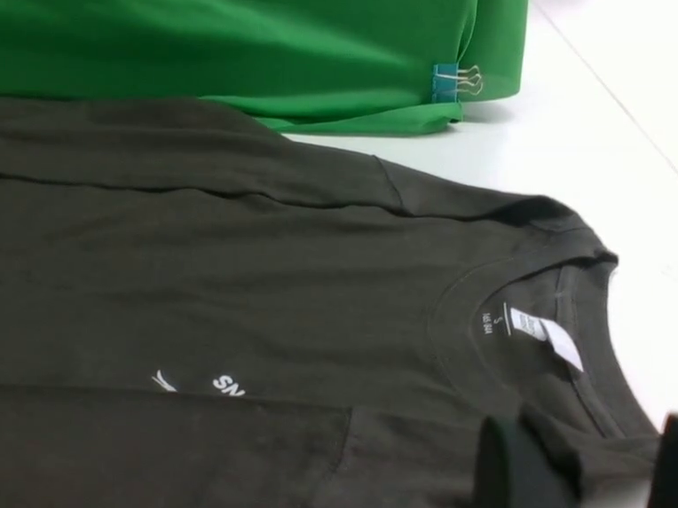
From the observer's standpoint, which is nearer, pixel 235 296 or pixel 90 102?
pixel 235 296

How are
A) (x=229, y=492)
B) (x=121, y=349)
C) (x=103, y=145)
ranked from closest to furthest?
(x=229, y=492), (x=121, y=349), (x=103, y=145)

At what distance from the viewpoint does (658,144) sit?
0.72m

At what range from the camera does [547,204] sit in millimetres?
567

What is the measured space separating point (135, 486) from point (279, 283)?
17.2 centimetres

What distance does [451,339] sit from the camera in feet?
1.46

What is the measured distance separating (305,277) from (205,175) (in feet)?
0.47

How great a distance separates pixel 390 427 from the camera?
0.38 meters

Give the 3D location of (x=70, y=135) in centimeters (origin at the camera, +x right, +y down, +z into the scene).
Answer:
(-20.9, -9.3, 61.9)

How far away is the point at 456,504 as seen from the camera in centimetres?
34.5

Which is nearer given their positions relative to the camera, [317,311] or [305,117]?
[317,311]

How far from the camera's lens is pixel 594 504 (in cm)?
35.9

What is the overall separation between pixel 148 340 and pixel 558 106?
514 mm

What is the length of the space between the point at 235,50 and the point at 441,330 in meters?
0.33

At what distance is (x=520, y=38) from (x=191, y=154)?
30.8 cm

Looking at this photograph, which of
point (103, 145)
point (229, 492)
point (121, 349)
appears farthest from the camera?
point (103, 145)

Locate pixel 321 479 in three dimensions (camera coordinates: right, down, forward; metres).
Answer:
(-0.008, 0.098, 0.350)

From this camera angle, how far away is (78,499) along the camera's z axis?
0.33 meters

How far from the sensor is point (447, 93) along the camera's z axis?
0.70m

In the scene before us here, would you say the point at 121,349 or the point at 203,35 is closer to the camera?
the point at 121,349

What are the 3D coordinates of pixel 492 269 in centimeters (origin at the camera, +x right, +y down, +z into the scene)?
(9.6, 1.0, 51.2)

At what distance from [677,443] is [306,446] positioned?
0.28 m

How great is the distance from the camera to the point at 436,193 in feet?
1.92
